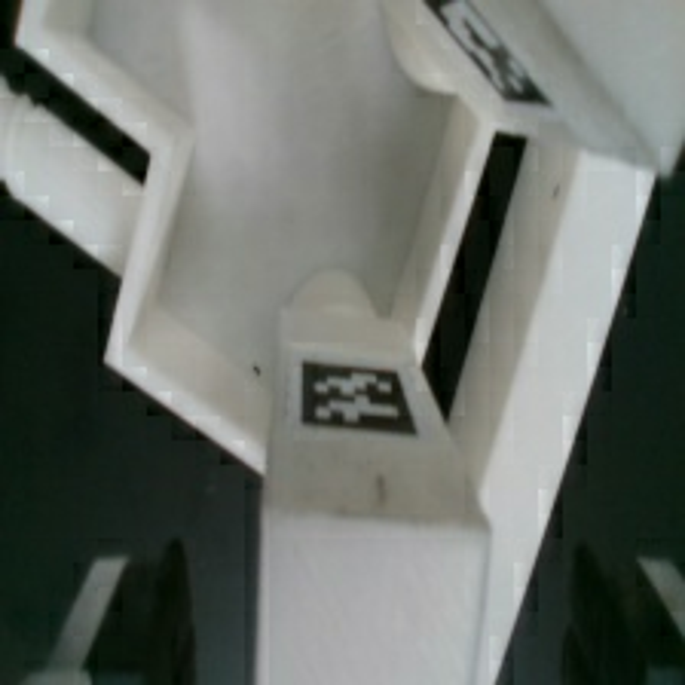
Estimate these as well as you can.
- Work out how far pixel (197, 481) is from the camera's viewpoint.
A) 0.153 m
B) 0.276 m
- A) 0.153 m
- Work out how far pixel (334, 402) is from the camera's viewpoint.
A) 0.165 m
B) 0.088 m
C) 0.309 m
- B) 0.088 m
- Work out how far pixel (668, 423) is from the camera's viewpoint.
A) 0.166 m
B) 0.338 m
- A) 0.166 m
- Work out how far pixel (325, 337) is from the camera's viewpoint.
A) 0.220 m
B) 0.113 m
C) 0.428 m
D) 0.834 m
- B) 0.113 m
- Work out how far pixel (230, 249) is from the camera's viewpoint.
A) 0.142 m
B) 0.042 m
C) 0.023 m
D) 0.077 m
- A) 0.142 m
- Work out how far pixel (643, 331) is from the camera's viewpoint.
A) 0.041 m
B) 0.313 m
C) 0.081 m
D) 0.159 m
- D) 0.159 m
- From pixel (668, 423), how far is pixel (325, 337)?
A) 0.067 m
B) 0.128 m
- B) 0.128 m
